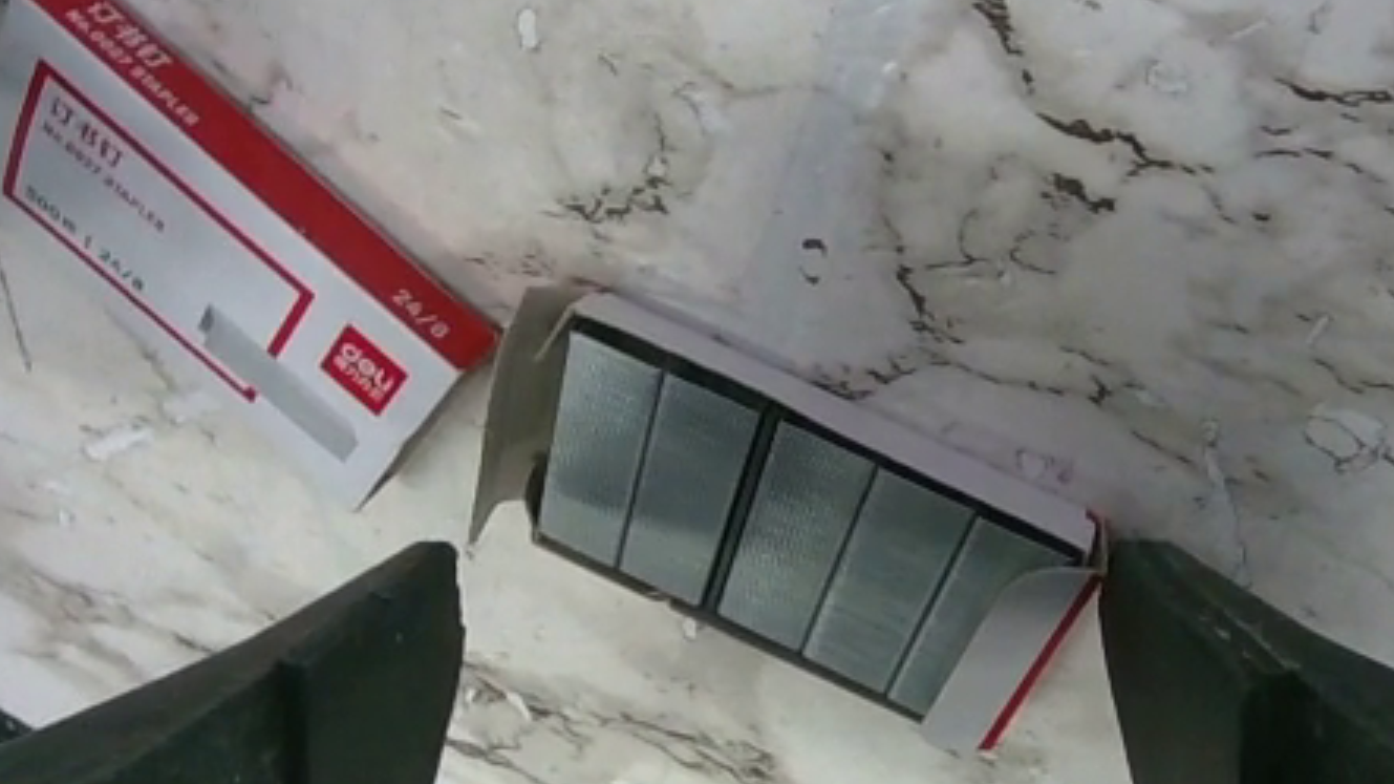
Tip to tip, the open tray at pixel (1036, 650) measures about 78 millimetres.
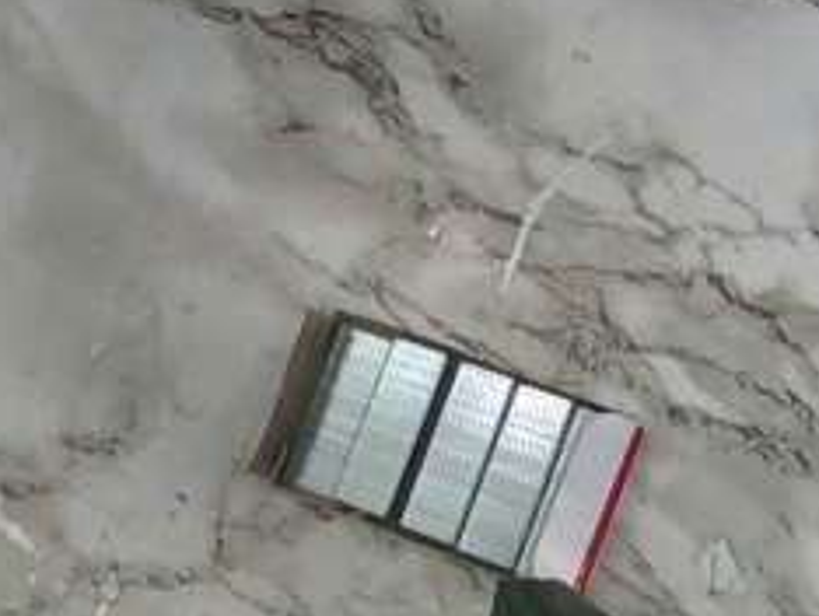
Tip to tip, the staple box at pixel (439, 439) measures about 75 millimetres.
